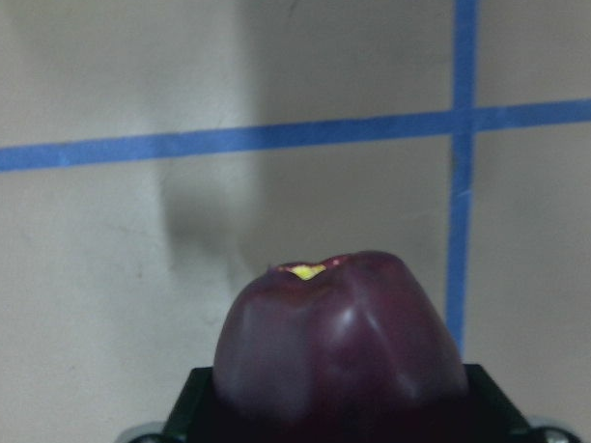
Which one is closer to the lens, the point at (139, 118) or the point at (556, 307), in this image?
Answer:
The point at (139, 118).
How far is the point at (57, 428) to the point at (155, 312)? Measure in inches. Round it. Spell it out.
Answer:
Three inches.
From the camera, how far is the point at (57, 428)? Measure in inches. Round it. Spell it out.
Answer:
Nine inches.
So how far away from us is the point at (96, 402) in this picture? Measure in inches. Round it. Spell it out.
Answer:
Nine inches.
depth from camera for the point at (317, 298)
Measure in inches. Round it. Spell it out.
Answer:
Six inches.
